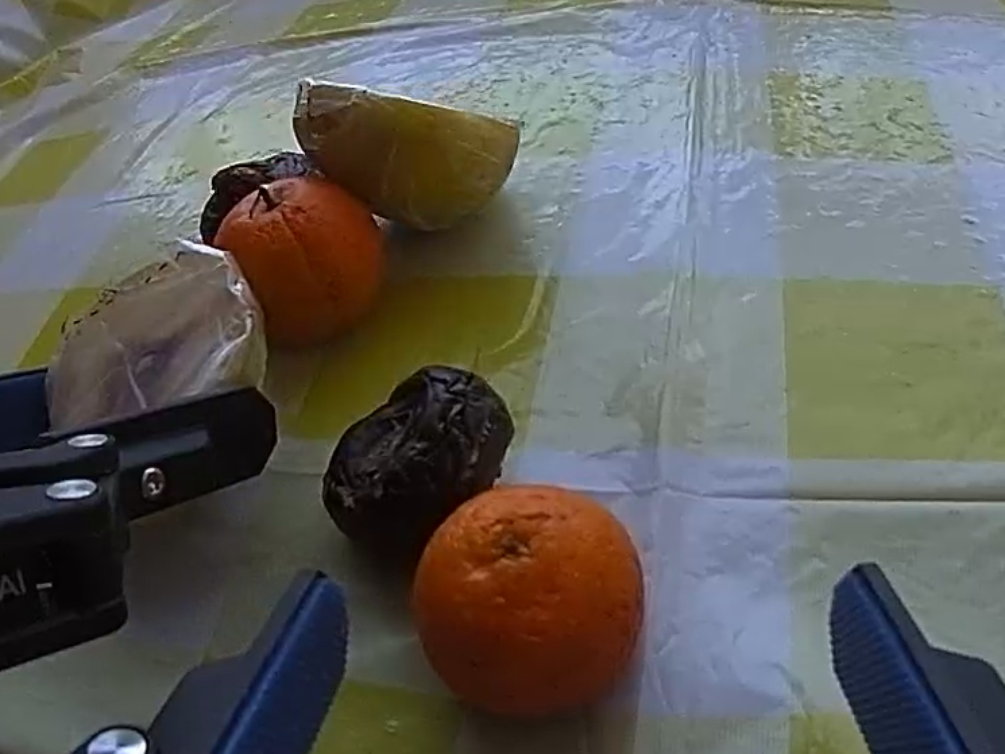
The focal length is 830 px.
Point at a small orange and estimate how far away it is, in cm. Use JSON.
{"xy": [530, 595], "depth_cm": 11.9}
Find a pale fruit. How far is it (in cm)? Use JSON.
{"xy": [426, 163], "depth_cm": 20.4}
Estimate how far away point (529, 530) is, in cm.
12.3
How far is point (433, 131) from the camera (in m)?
0.201
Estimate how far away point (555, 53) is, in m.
0.304
